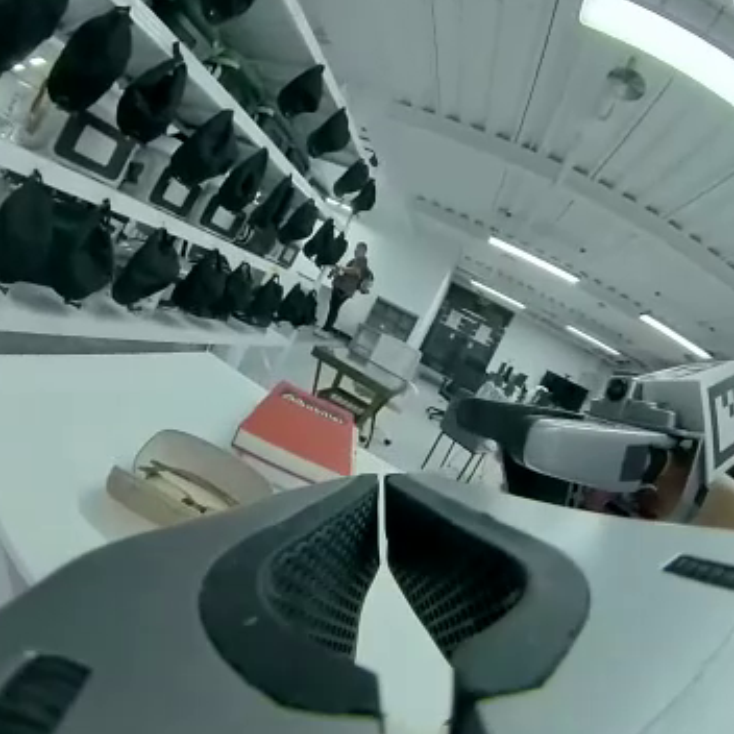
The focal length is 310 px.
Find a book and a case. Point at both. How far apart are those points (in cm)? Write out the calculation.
Book: at (301, 428), depth ≈ 48.4 cm
Case: at (186, 476), depth ≈ 29.6 cm
Difference in the image plane ≈ 8.8 cm
Depth difference = 48.4 − 29.6 = 18.8 cm
Distance = √(difference in the image plane² + depth difference²) = √(8.8² + 18.8²) = 20.8 cm
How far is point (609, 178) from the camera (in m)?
2.062
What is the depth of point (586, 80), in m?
1.408
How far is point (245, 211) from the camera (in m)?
1.330
